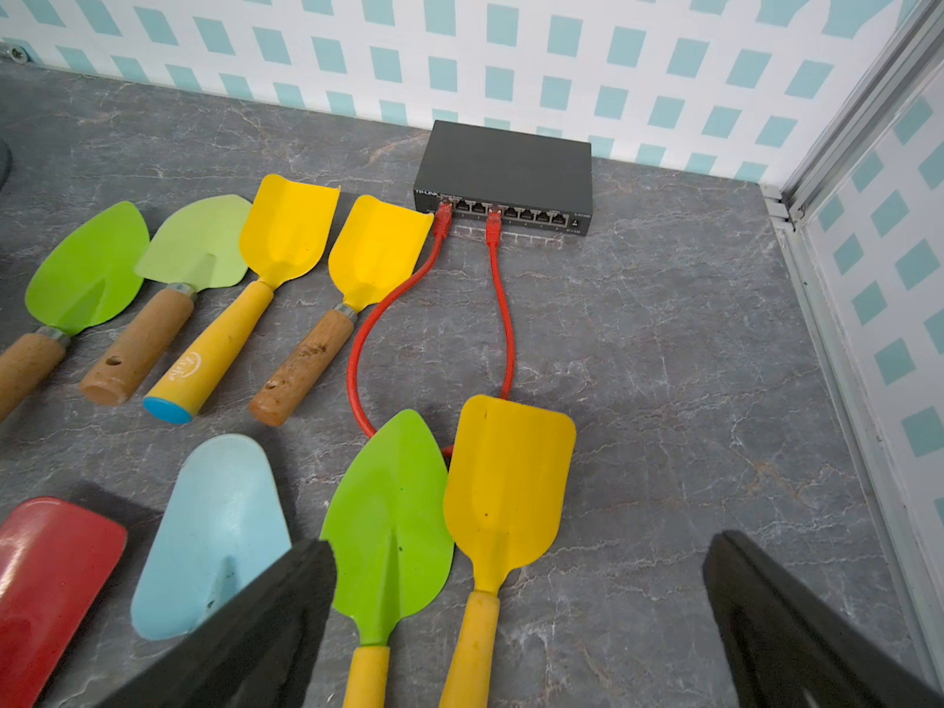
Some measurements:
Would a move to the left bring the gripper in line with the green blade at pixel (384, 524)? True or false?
True
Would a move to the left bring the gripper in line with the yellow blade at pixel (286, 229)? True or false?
True
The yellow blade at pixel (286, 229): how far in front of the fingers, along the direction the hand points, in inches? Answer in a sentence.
The along-axis distance from the fingertips to the yellow blade at pixel (286, 229) works out to 10.6 in.
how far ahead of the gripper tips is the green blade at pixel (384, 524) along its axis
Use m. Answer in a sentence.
Looking down the gripper's axis, the fingertips are behind the green blade at pixel (384, 524) by 0.101 m.
